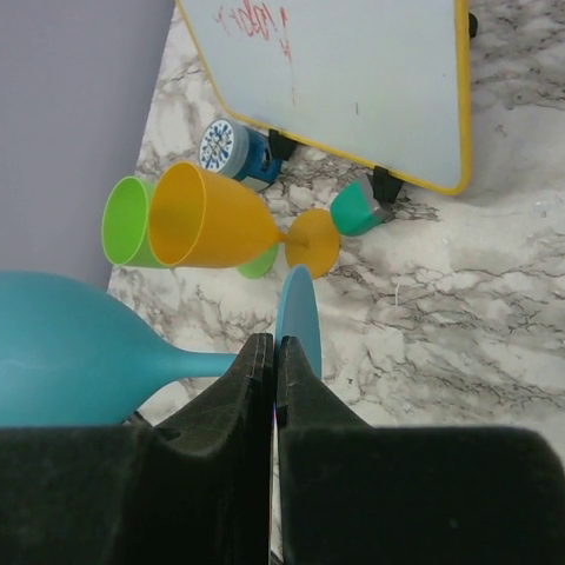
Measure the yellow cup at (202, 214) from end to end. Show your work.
Real size ≈ 10.5 cm
Opposite edges: (150, 213), (272, 216)
Apparent size = √((272 - 150)² + (216 - 213)²) = 122 px
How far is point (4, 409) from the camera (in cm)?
16.4
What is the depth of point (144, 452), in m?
0.035
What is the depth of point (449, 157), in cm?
32.9
